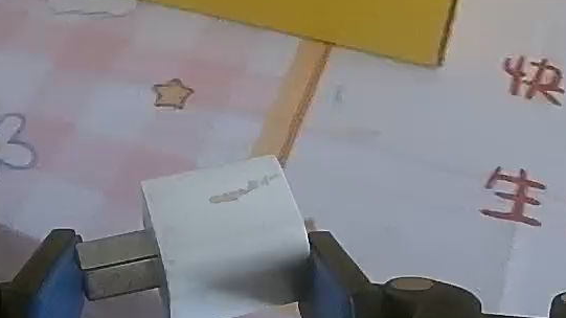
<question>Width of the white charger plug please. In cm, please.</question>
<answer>2.6 centimetres</answer>
